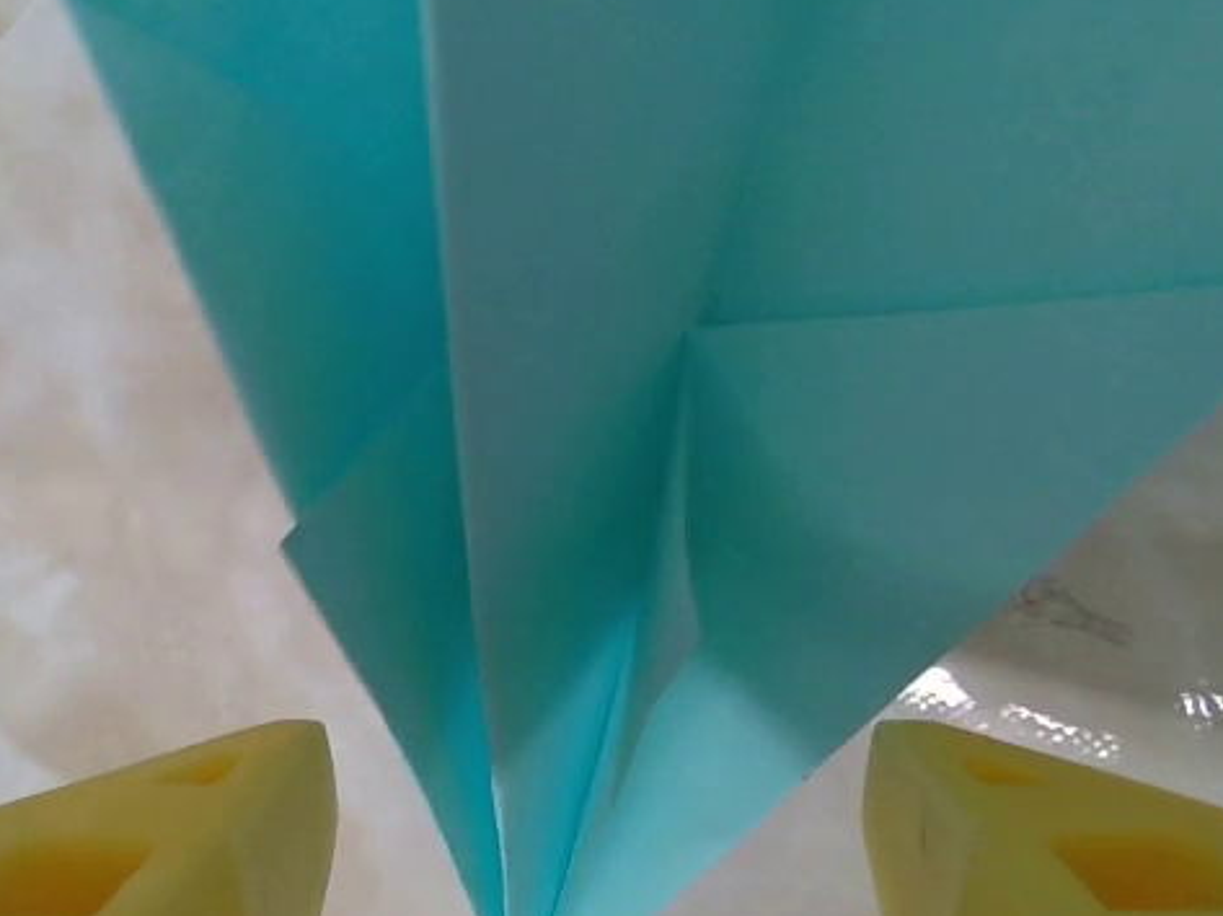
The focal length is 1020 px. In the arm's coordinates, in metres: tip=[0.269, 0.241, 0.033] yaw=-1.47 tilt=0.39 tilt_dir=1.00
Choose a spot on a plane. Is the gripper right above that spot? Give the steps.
Plane: pixel (751, 270)
Where the gripper would land: (628, 719)
Gap right in the image ≈ 0.010 m
Gap up in the image ≈ 0.045 m
Image right, in the arm's axes = (cos(yaw), sin(yaw)) = (cos(-1.47), sin(-1.47)) = (0.101, -0.995)
Image up, in the arm's axes = (-sin(yaw), cos(yaw)) = (0.995, 0.101)
Move = gap right * image right + gap up * image up = 0.010 * (0.101, -0.995) + 0.045 * (0.995, 0.101) = (0.046, -0.005) m
Goal = tip + move = (0.269, 0.241) + (0.046, -0.005) = (0.315, 0.236) m
Distance to move = sqrt(0.046^2 + (-0.005)^2) = 0.046 m
Lined up (within 0.02 m)? 0.046 >= 0.02, so no
